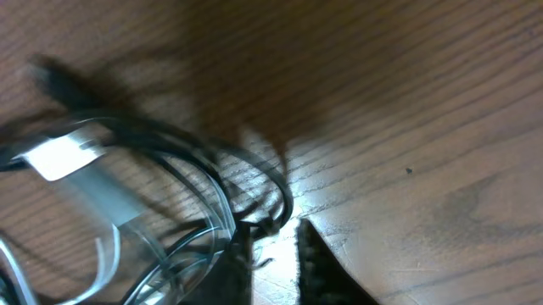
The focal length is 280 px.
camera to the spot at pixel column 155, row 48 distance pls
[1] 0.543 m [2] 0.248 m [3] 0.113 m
3
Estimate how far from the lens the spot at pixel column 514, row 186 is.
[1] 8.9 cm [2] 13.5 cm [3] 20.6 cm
2
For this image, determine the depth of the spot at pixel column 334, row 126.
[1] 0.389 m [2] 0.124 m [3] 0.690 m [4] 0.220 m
2
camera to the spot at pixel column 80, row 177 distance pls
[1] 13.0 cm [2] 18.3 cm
1
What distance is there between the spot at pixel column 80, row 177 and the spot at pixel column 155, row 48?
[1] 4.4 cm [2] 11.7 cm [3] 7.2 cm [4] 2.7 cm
3
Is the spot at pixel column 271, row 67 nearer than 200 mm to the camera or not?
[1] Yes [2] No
1
